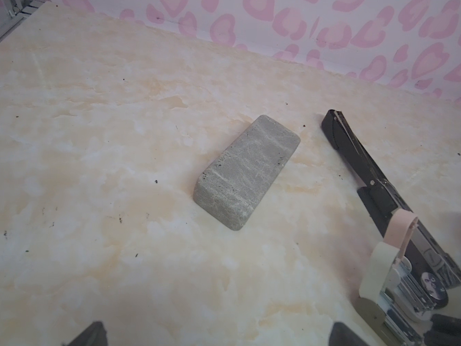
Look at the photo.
Of the grey speckled block at pixel (234, 184) or the stapler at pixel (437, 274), which would a left-moving sweep hit last?
The grey speckled block
In a mirror-image copy of this picture, where would the grey speckled block at pixel (234, 184) be relative to the stapler: right or left?
Right
Reading the image from its top edge downward, does the stapler come after the grey speckled block at pixel (234, 184)?
Yes
